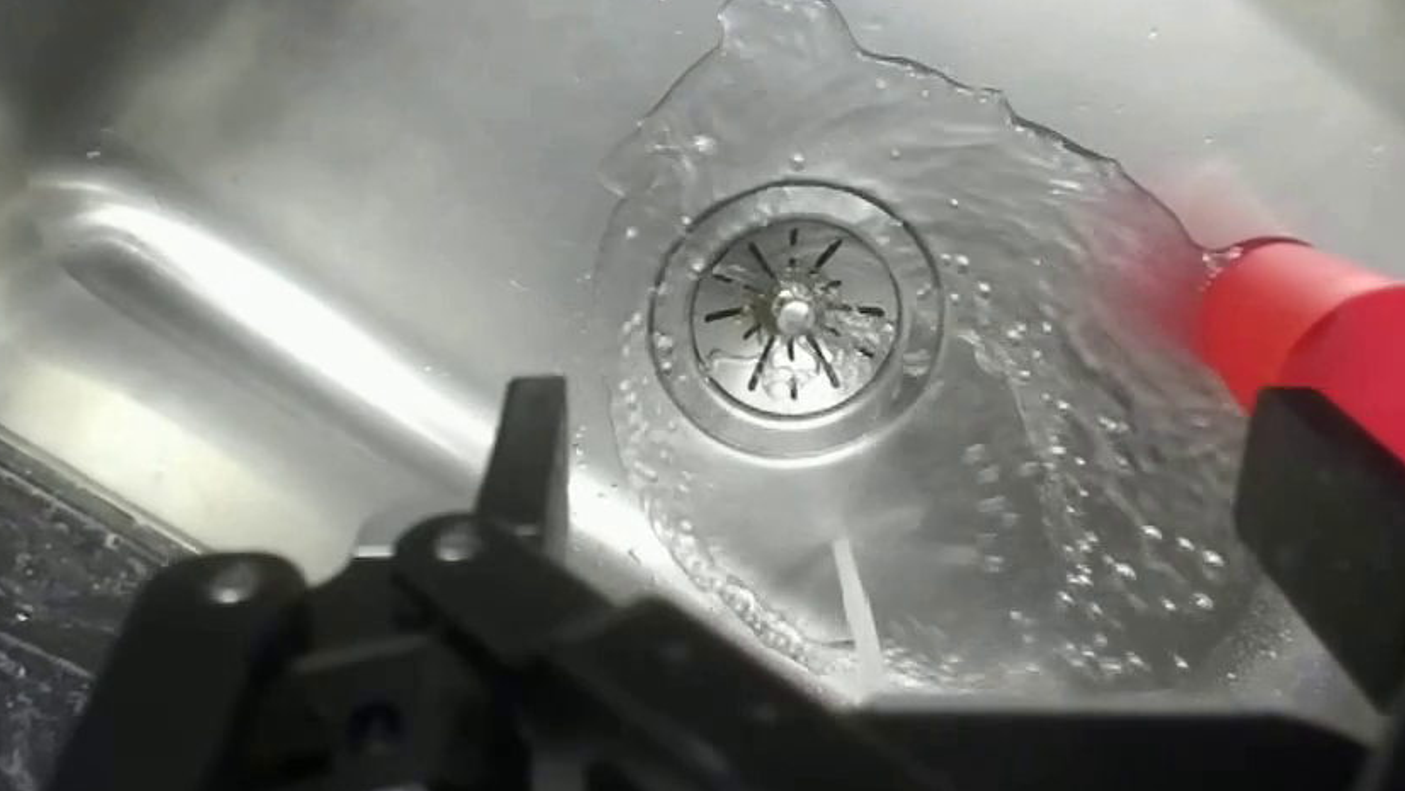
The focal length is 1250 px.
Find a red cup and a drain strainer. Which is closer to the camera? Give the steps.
Red cup: pixel (1317, 324), depth ≈ 40.2 cm
Drain strainer: pixel (795, 324), depth ≈ 47.8 cm
Comparison: 40.2 < 47.8
Closer: red cup
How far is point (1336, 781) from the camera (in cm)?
9.0
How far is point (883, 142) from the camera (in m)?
0.455
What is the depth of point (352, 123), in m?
0.445
